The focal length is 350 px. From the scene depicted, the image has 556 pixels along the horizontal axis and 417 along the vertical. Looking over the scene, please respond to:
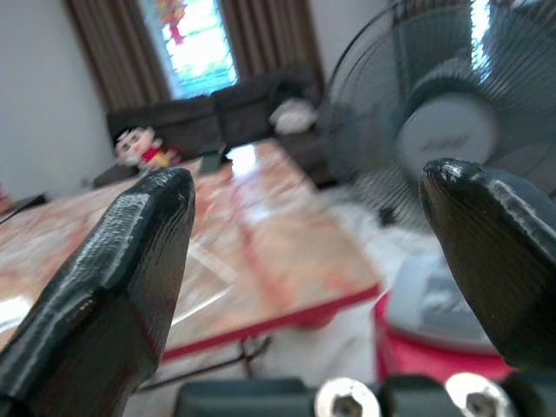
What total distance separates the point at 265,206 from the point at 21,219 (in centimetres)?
79.2

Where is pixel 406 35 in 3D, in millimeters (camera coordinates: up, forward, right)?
(217, 445, 167)

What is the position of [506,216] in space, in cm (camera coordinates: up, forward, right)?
(-0.2, 6.5, 4.3)

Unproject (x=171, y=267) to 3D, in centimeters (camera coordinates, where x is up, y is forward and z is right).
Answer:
(-1.3, 7.6, -2.2)

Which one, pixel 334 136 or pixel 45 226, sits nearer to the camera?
pixel 334 136

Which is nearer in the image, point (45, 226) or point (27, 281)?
point (27, 281)

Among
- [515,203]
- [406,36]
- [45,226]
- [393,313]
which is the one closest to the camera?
[515,203]

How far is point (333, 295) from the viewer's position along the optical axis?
0.369m

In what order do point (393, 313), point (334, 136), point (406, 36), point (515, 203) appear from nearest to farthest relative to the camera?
point (515, 203) < point (406, 36) < point (334, 136) < point (393, 313)

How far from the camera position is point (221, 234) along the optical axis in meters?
0.570

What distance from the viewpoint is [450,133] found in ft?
1.297

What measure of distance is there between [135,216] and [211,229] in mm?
540

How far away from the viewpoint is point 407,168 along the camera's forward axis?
465 millimetres

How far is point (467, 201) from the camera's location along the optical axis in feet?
0.247

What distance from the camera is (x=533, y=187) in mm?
68

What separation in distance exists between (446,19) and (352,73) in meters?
0.124

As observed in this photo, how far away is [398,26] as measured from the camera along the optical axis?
1.461ft

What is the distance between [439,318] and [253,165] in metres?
0.546

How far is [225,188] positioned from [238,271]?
1.175ft

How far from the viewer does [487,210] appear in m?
0.069

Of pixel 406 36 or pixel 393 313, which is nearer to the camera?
pixel 406 36

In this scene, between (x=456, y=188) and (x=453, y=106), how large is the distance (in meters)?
0.353

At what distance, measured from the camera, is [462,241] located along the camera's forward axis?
0.080 m
